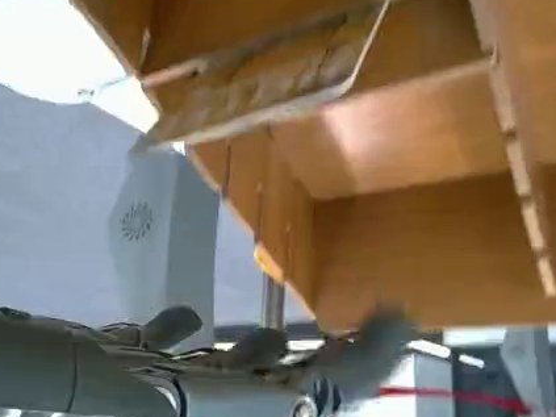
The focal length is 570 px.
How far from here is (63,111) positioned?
1.89 metres

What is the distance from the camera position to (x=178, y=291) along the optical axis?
1.28 meters

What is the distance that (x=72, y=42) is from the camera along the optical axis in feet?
0.80

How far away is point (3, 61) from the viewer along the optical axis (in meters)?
0.25

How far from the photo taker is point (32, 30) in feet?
0.77
